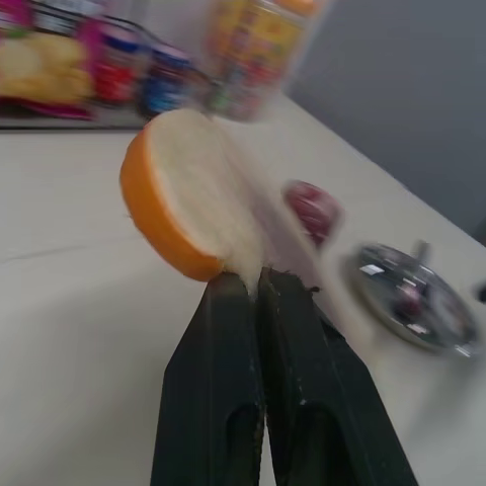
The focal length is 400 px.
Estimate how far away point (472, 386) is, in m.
0.359
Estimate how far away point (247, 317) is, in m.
0.072
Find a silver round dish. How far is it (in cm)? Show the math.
Pixel: (413, 305)
Edge pixels: (375, 243), (444, 351)
Size in pixels = √((444 - 375)² + (351 - 243)²) = 128 px
Real size ≈ 13.4 cm
Distance = focal length × real size / size in pixels = 400 × 13.4 / 128 = 41.9 cm
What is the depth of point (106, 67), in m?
0.438
